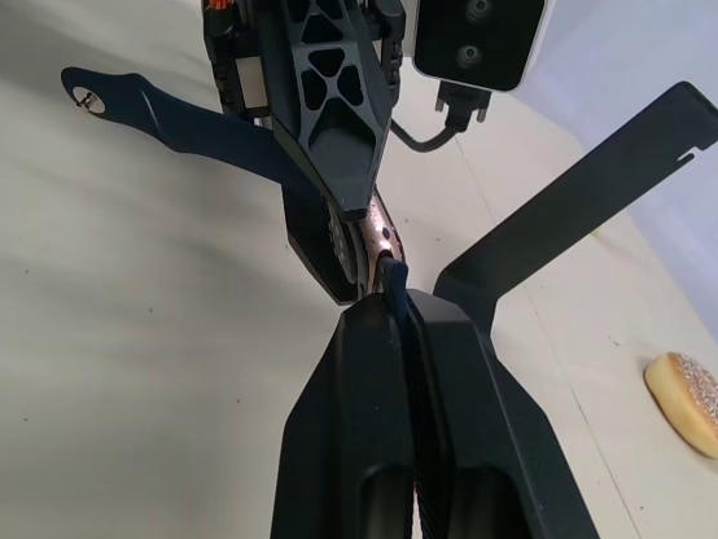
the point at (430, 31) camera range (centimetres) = 16.9
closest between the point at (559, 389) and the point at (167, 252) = point at (167, 252)
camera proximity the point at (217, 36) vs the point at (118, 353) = point at (217, 36)
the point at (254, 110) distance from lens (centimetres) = 15.7
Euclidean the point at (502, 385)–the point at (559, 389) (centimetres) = 31.2
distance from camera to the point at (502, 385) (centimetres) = 7.1
